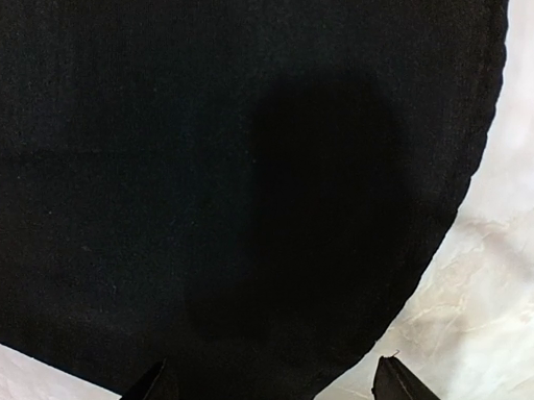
[INFO] the black garment at 209,158 sideways distance from gripper: 1.8 cm left
[INFO] range to the black garment at 209,158: 9.6 cm
